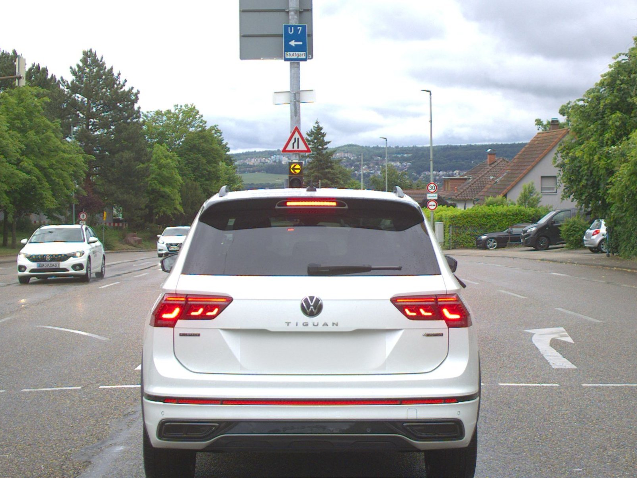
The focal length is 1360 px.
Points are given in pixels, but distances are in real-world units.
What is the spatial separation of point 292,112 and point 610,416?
26.7 meters

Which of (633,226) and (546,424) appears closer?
(546,424)

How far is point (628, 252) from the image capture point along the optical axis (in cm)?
5062

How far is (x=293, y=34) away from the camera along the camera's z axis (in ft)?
120

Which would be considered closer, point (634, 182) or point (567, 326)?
point (567, 326)

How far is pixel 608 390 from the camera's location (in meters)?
12.1

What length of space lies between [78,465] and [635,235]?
1650 inches

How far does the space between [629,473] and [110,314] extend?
567 inches

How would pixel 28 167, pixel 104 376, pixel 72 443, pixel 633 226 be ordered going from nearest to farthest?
pixel 72 443, pixel 104 376, pixel 633 226, pixel 28 167

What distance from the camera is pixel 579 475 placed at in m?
8.03

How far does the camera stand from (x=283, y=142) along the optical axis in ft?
121

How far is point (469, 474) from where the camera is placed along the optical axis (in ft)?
22.9

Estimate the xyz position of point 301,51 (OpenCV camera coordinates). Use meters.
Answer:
(-0.46, -4.99, 36.67)

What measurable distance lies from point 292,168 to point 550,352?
868 inches

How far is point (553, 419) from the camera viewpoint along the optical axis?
10237 mm

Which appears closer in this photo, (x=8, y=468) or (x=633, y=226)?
(x=8, y=468)

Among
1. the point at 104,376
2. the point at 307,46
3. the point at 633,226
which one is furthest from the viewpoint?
the point at 633,226

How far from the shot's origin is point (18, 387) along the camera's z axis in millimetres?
12469

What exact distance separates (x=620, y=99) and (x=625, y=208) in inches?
153

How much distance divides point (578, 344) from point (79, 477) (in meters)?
9.33

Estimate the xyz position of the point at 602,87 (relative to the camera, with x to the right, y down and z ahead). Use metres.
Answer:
(10.46, -5.55, 50.12)

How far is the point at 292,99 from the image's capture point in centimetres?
3701

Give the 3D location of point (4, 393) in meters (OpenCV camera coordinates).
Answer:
(-2.79, 1.36, 12.15)
